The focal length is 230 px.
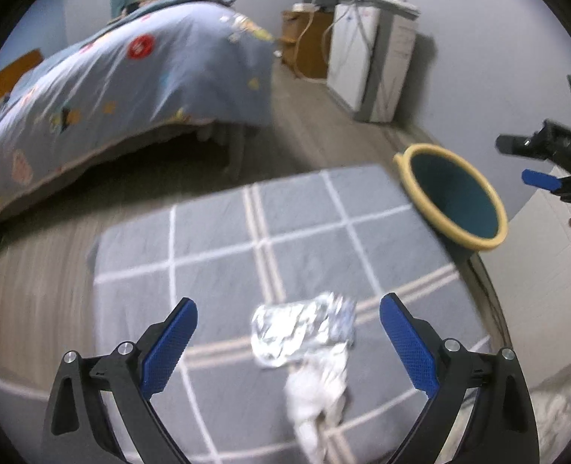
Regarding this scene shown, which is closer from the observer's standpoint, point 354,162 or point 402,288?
point 402,288

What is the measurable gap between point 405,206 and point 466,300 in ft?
0.591

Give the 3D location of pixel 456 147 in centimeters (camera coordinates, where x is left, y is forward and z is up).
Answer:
(-68.9, 69.7, 34.4)

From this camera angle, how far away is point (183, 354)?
21.6cm

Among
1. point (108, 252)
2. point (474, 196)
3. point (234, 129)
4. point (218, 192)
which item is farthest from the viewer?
point (218, 192)

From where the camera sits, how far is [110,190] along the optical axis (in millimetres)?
671

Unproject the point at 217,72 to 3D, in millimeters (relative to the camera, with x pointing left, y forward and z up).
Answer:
(166, 443, 384)

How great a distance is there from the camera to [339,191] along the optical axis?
357mm

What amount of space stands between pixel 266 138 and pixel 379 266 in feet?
2.352

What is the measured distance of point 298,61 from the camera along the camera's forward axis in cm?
121.0

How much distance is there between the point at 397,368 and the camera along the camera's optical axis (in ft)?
0.678

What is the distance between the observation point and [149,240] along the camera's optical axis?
0.297m

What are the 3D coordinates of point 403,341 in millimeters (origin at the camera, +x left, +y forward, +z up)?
(-48, 78, -45)

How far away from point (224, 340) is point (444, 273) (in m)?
0.307

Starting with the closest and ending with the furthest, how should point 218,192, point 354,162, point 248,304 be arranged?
point 248,304, point 218,192, point 354,162

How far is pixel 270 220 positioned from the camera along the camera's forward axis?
1.062 feet

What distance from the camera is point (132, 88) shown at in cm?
41.9

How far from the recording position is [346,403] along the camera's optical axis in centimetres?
18.9

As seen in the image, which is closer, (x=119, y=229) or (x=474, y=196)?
(x=119, y=229)

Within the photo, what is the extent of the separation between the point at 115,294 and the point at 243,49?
1.917 feet

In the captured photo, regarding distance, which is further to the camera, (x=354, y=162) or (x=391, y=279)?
(x=354, y=162)

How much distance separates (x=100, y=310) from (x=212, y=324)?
0.565 feet

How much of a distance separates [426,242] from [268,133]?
74.7 cm
